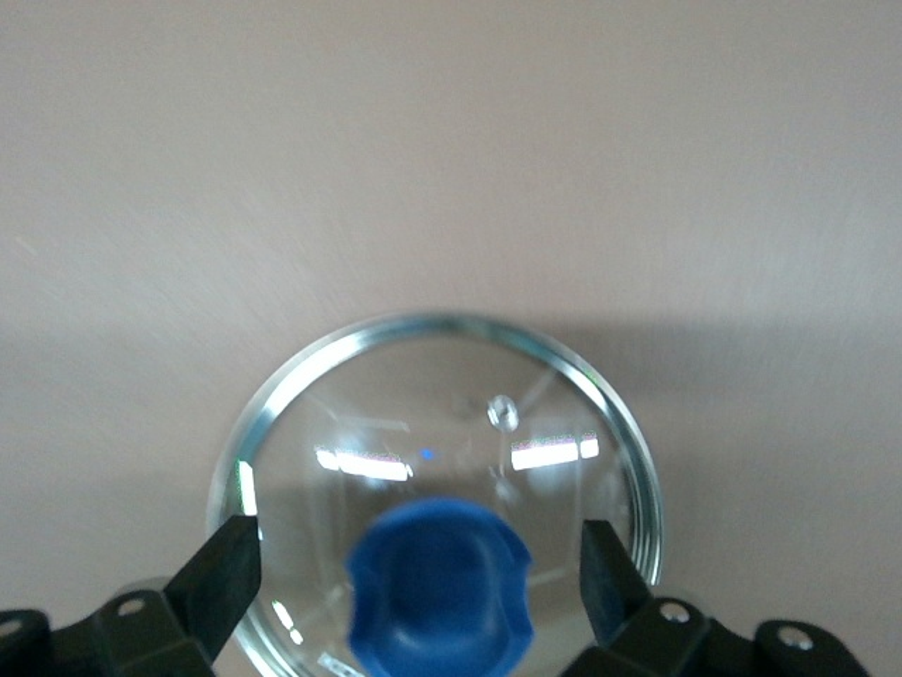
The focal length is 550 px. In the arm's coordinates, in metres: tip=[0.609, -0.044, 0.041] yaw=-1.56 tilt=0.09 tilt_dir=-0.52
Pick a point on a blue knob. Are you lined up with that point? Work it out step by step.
Blue knob: pixel (437, 570)
Spot straight below the gripper: (421, 551)
Error right in the image ≈ 0.005 m
Error up in the image ≈ -0.004 m
Image right, in the arm's axes = (cos(yaw), sin(yaw)) = (cos(-1.56), sin(-1.56)) = (0.011, -1.000)
Image up, in the arm's axes = (-sin(yaw), cos(yaw)) = (1.000, 0.011)
Move = error right × image right + error up × image up = 0.005 × (0.011, -1.000) + (-0.004) × (1.000, 0.011) = (-0.004, -0.005) m
New position = tip + move = (0.609, -0.044) + (-0.004, -0.005) = (0.605, -0.049) m
Distance to move = √((-0.004)² + (-0.005)²) = 0.006 m
Lined up (within 0.02 m)? 0.006 < 0.02, so yes
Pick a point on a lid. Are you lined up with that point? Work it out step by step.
Lid: pixel (399, 412)
Spot straight below the gripper: (421, 551)
Error right in the image ≈ -0.009 m
Error up in the image ≈ 0.036 m
Image right, in the arm's axes = (cos(yaw), sin(yaw)) = (cos(-1.56), sin(-1.56)) = (0.011, -1.000)
Image up, in the arm's axes = (-sin(yaw), cos(yaw)) = (1.000, 0.011)
Move = error right × image right + error up × image up = -0.009 × (0.011, -1.000) + 0.036 × (1.000, 0.011) = (0.036, 0.009) m
New position = tip + move = (0.609, -0.044) + (0.036, 0.009) = (0.645, -0.035) m
Distance to move = √(0.036² + 0.009²) = 0.037 m
Lined up (within 0.02 m)? 0.037 ≥ 0.02, so no
